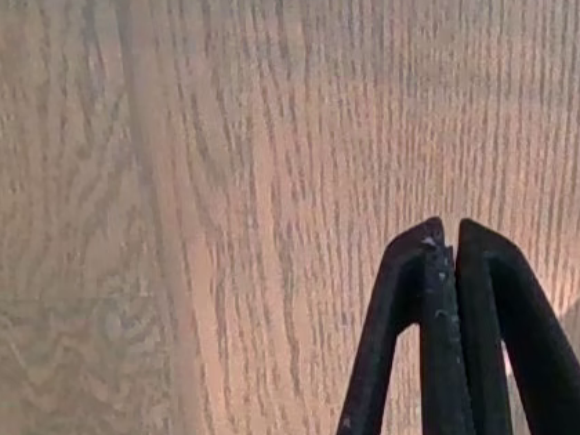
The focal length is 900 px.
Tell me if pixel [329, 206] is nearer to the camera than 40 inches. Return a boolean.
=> true
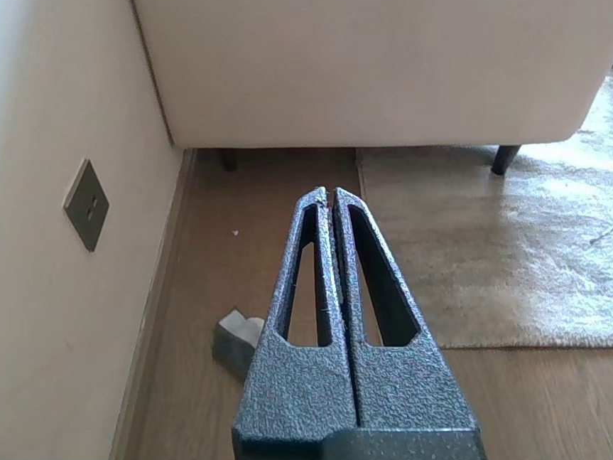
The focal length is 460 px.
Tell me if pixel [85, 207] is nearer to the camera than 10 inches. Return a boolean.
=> false
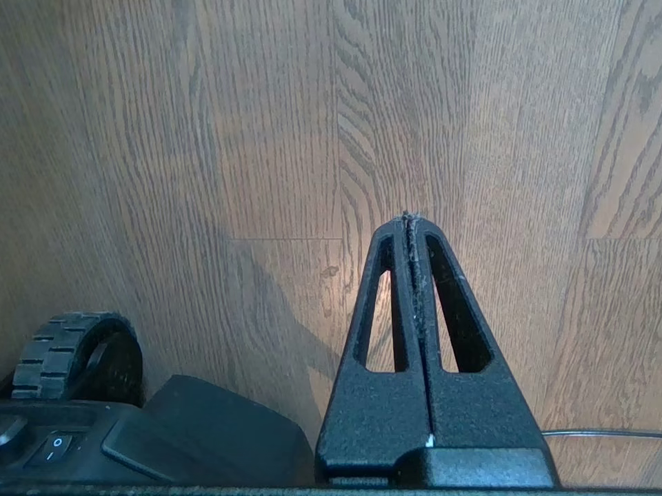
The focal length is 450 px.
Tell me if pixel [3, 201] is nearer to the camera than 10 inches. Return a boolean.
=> false
